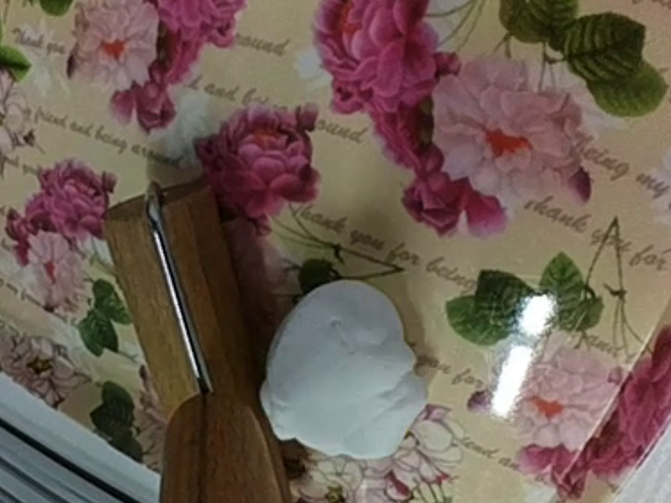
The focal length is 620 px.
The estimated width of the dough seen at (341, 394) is 4.0 centimetres.
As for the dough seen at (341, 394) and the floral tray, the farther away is the dough.
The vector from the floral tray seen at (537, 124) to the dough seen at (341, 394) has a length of 7.7 centimetres.
